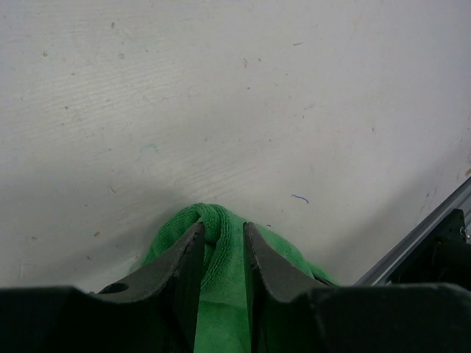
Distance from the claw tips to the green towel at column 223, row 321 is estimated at 0.111 m.
